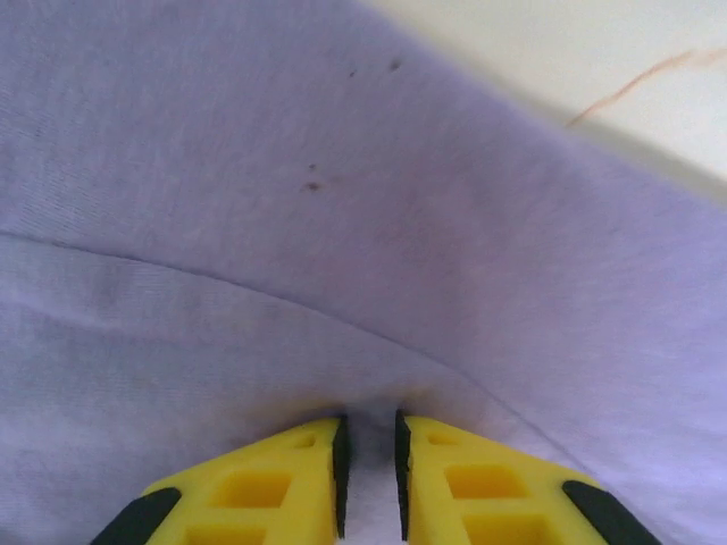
Query: What depth does the camera see the surface at (432, 276) at? Tell me briefly.
Result: The depth is 8.9 centimetres.
Query: Estimate how far from the lens the surface at (385, 18) is. Tell me briefly.
Result: 8.0 centimetres from the camera.
Query: How far is the surface at (318, 175) from where the picture was taken? Tell me briefly.
Result: It's roughly 8.4 centimetres from the lens.
Query: Where along the depth axis is the surface at (231, 281), counting from the camera? Tell me briefly.
Result: 8.5 centimetres or so.
Query: the camera and the surface at (149, 432) more than 20 centimetres apart? Return a boolean.
Result: false
Query: How far from the camera would you say the surface at (418, 167) is? Tell me briefly.
Result: That's 8.5 centimetres.
